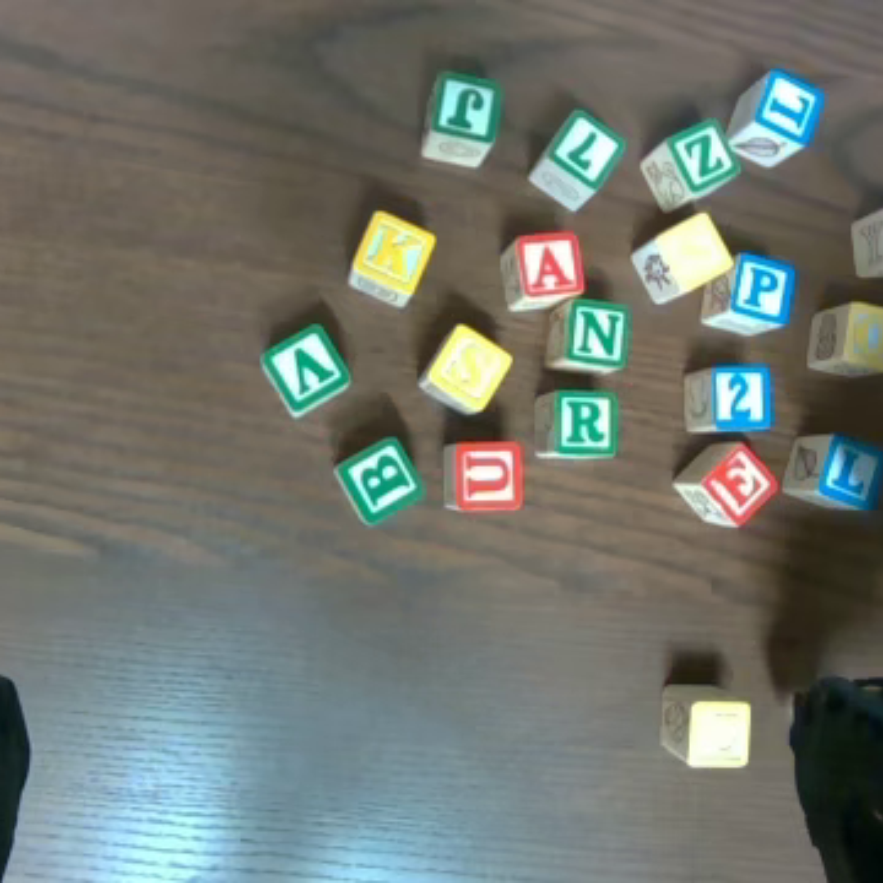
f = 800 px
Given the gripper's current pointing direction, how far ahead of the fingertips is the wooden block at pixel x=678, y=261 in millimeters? The wooden block at pixel x=678, y=261 is 307 mm ahead.
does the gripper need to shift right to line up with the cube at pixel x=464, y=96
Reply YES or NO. YES
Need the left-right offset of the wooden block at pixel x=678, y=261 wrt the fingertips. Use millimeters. From here, 131 mm to the right.
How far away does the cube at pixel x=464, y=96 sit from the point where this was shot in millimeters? Estimated at 367 mm.
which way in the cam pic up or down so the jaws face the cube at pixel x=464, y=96 Looks like up.
